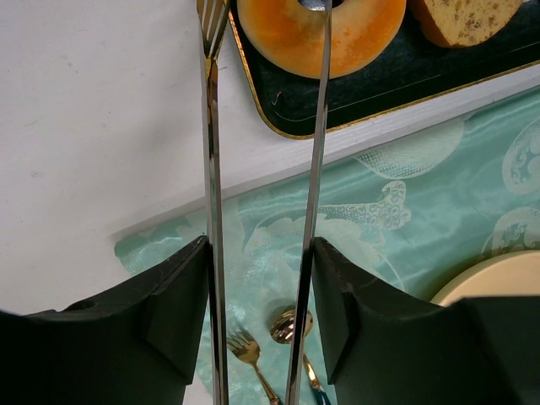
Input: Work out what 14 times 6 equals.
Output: 14 times 6 equals 84.
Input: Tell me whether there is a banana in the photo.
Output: No, there isn't one.
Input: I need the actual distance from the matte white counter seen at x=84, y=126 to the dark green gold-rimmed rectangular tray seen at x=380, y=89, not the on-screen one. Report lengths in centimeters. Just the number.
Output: 20.9
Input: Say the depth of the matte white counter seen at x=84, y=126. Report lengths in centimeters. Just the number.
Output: 22.6
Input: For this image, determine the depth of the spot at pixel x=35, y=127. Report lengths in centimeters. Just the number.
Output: 22.3
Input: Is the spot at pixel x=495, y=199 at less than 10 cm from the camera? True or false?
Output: False
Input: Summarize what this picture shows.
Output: A gripper with long metal tongs reaches over a white surface, with a bagel and another piece of bread on a dark tray, and a fork and spoon lying on a teal cloth.
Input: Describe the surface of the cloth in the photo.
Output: The cloth is a shiny light teal with a paler woven pattern of curling, ornamental shapes.
